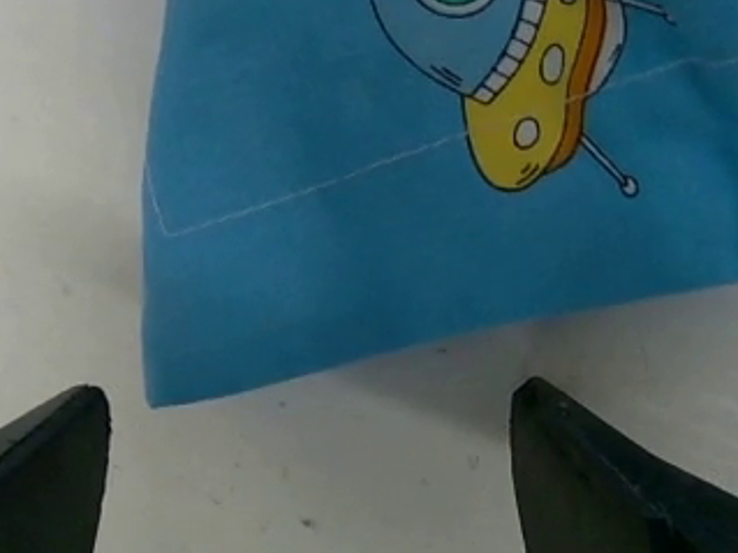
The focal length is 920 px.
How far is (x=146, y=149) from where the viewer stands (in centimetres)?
15.0

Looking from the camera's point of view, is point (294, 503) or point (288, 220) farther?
point (294, 503)

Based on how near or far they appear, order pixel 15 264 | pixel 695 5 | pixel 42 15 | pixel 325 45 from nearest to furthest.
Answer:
pixel 695 5, pixel 325 45, pixel 42 15, pixel 15 264

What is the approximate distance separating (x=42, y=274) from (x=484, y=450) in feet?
0.30

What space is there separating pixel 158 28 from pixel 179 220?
3.2 centimetres

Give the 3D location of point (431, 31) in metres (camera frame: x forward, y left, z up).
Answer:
(0.130, -0.009, 0.035)

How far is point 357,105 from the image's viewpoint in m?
0.14

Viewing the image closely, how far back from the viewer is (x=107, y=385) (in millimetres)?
179

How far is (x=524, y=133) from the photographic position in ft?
0.43

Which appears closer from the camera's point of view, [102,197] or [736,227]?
[736,227]

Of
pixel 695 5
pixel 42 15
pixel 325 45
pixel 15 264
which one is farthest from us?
pixel 15 264

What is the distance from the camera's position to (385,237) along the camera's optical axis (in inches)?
5.61

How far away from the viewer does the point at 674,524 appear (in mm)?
89

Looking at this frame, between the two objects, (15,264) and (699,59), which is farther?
(15,264)

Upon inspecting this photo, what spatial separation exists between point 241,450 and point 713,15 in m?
0.11

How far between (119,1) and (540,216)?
0.255 ft

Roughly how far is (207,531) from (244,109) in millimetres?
87

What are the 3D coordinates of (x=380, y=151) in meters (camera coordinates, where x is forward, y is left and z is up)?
(0.138, -0.002, 0.019)

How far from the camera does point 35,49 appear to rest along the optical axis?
0.524ft

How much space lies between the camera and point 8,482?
106 millimetres

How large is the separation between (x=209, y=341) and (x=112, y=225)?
0.100ft

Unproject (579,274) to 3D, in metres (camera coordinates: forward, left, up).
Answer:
(0.134, -0.030, 0.000)

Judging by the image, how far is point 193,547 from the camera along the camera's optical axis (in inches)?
7.26
